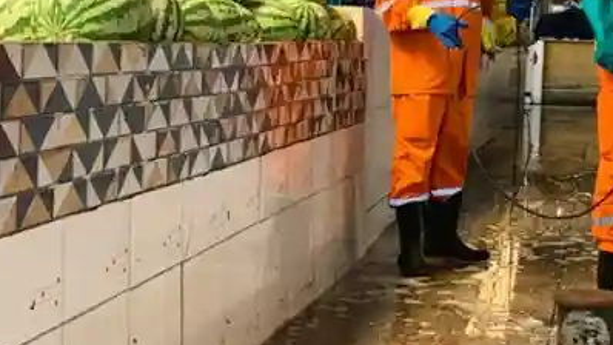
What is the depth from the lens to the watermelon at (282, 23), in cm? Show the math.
Edge pixels: (255, 22), (309, 22)
Real span parallel to the image plane ≈ 18.3 cm
Apparent span = 309 - 255 = 54 px
Focal length ≈ 1200 px
Depth = focal length · real span / apparent span = 1200 · 18.3 / 54 = 406.7 cm
